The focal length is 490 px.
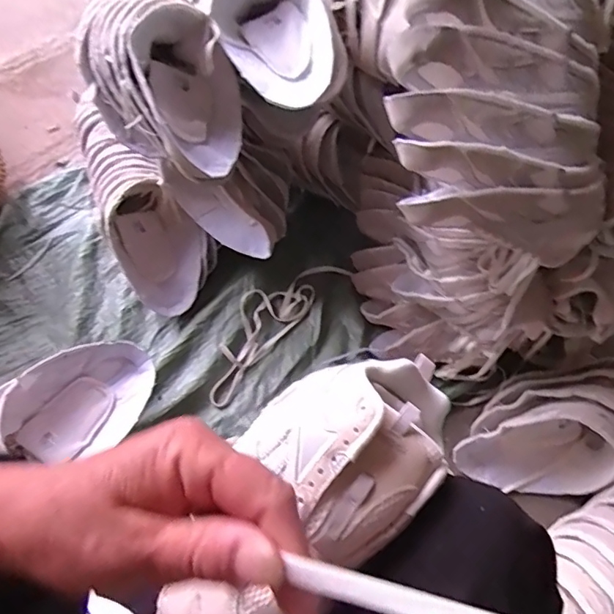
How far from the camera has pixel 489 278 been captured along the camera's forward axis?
2.117 feet

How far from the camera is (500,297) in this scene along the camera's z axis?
63.4 cm

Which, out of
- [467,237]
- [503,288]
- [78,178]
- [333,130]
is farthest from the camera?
[78,178]

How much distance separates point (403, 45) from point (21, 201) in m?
0.795

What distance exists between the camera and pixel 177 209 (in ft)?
2.920

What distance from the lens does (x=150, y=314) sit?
0.882 metres

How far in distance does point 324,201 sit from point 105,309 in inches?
17.87

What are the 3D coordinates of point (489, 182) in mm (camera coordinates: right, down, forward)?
(199, -133, 537)

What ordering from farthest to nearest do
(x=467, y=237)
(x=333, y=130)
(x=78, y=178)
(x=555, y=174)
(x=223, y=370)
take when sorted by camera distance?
1. (x=78, y=178)
2. (x=333, y=130)
3. (x=223, y=370)
4. (x=467, y=237)
5. (x=555, y=174)

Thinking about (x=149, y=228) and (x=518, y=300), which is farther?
(x=149, y=228)

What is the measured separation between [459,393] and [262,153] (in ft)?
1.757

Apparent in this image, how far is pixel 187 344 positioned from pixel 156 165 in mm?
306

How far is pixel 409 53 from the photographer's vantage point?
0.522 meters

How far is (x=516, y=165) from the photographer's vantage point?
1.682ft

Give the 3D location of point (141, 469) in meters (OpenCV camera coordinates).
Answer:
(-0.060, 0.059, 0.177)

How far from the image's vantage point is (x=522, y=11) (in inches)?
19.45

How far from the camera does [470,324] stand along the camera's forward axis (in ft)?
2.193

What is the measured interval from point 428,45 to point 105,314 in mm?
654

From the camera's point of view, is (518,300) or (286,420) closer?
(286,420)

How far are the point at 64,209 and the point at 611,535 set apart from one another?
1054mm

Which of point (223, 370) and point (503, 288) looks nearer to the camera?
point (503, 288)

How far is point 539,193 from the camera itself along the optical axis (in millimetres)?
524

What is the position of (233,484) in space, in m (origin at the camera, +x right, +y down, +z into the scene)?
(-0.026, 0.064, 0.174)
